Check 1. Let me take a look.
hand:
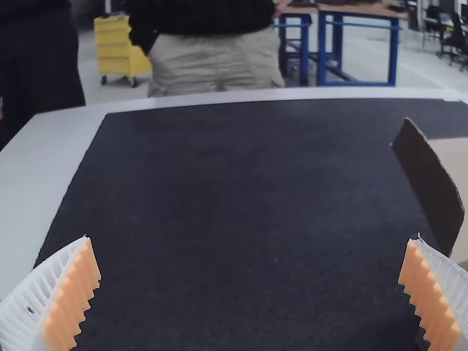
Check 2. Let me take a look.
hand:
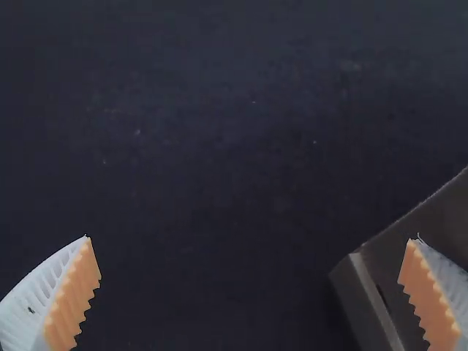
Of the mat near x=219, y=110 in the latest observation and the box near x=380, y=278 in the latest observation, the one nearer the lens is the box.
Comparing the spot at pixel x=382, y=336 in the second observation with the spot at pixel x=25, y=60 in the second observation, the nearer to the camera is the spot at pixel x=382, y=336 in the second observation.
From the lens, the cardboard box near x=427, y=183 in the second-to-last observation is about 25.8 centimeters away.
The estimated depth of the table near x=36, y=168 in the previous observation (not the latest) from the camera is 66.6 centimeters.
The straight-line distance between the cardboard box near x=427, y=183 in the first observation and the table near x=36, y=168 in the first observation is 67.2 centimeters.
